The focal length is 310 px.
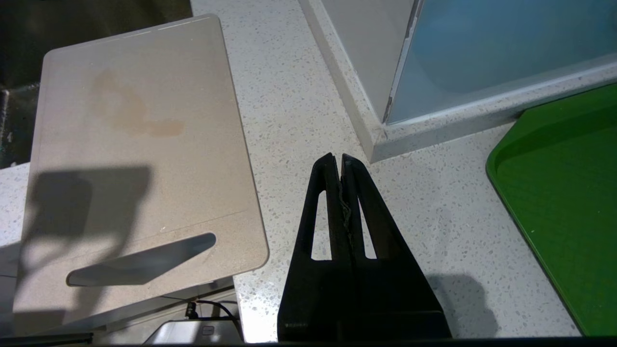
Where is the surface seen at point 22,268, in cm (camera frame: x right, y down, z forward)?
(-31.5, 10.5, 34.2)

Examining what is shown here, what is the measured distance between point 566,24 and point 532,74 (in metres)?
0.066

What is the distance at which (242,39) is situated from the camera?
18.56 inches

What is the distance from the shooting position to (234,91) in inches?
16.98

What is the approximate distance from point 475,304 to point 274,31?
44.3 centimetres

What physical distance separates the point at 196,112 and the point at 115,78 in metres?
0.144

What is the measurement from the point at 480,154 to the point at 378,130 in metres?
0.137

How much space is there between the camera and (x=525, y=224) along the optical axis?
1.084 ft

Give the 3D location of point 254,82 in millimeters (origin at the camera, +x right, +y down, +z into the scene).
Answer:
(-75, -126, 434)

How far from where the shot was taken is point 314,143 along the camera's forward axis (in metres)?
0.389

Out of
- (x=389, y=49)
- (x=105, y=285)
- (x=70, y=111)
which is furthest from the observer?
(x=70, y=111)

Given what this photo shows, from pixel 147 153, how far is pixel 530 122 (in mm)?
464

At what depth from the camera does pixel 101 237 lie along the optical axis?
0.352m

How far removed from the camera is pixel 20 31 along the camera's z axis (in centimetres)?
65.1

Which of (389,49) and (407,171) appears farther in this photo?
(407,171)

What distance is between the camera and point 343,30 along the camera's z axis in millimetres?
371

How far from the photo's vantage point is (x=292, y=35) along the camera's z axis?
470mm

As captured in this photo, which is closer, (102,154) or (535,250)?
(535,250)

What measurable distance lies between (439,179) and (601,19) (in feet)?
0.666

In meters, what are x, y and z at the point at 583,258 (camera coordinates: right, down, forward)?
(0.281, 0.087, 0.313)

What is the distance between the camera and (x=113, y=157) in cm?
39.3

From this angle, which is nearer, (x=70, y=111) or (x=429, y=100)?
(x=429, y=100)

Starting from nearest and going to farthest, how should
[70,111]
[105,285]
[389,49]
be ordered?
1. [389,49]
2. [105,285]
3. [70,111]
